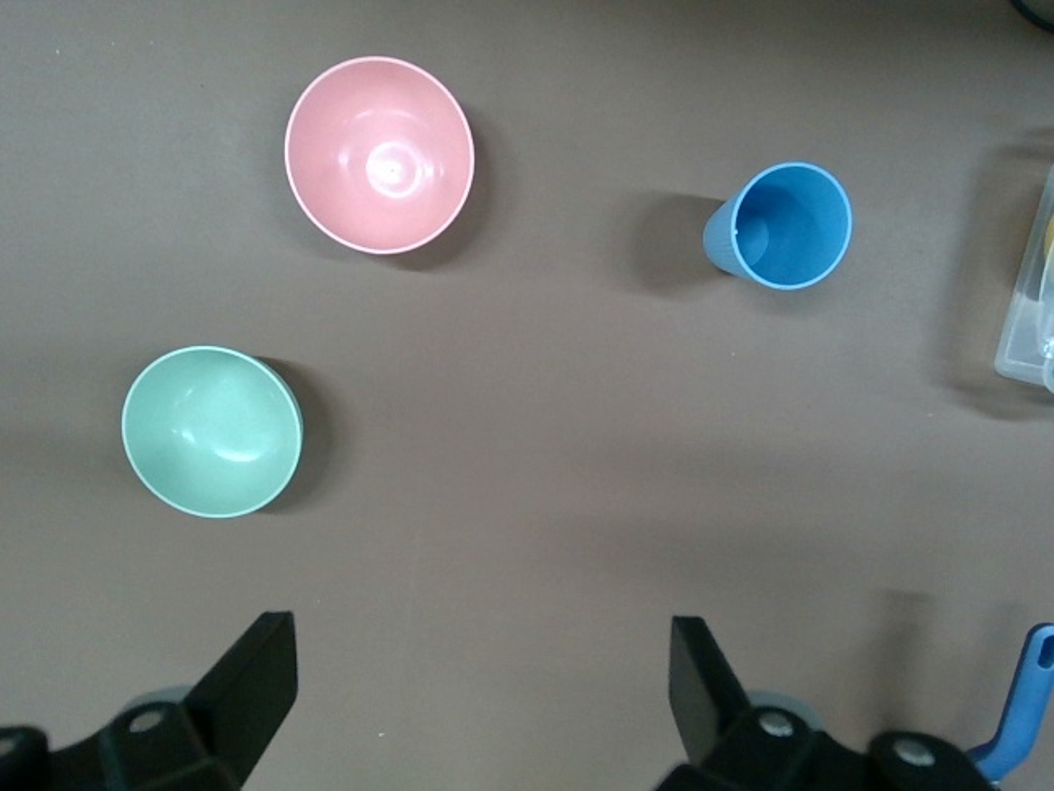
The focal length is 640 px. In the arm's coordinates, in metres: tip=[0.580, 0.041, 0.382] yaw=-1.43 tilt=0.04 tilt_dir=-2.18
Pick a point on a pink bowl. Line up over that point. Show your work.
Pink bowl: at (379, 139)
Going straight down, the gripper lands at: (500, 403)
Gap right in the image ≈ -0.090 m
Gap up in the image ≈ 0.213 m
Image right, in the arm's axes = (cos(yaw), sin(yaw)) = (cos(-1.43), sin(-1.43)) = (0.140, -0.990)
Image up, in the arm's axes = (-sin(yaw), cos(yaw)) = (0.990, 0.140)
Move = gap right × image right + gap up × image up = -0.090 × (0.140, -0.990) + 0.213 × (0.990, 0.140) = (0.198, 0.119) m
Target = tip + move = (0.580, 0.041) + (0.198, 0.119) = (0.778, 0.160) m
Distance to move = √(0.198² + 0.119²) = 0.231 m
Already lined up (within 0.02 m)? 0.231 ≥ 0.02, so no
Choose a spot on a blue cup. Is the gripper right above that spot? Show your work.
Blue cup: at (781, 234)
Going straight down, the gripper lands at: (500, 403)
Gap right in the image ≈ 0.226 m
Gap up in the image ≈ 0.137 m
Image right, in the arm's axes = (cos(yaw), sin(yaw)) = (cos(-1.43), sin(-1.43)) = (0.140, -0.990)
Image up, in the arm's axes = (-sin(yaw), cos(yaw)) = (0.990, 0.140)
Move = gap right × image right + gap up × image up = 0.226 × (0.140, -0.990) + 0.137 × (0.990, 0.140) = (0.167, -0.205) m
Target = tip + move = (0.580, 0.041) + (0.167, -0.205) = (0.747, -0.164) m
Distance to move = √(0.167² + (-0.205)²) = 0.264 m
Lined up (within 0.02 m)? 0.264 ≥ 0.02, so no
